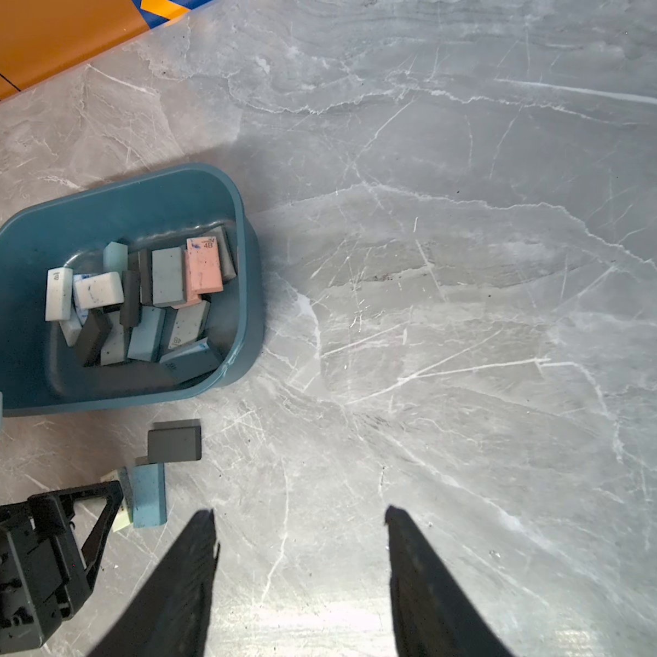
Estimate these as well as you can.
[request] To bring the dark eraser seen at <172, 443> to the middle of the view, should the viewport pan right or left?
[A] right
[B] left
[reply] B
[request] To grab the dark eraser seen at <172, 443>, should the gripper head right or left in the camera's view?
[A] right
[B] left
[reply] B
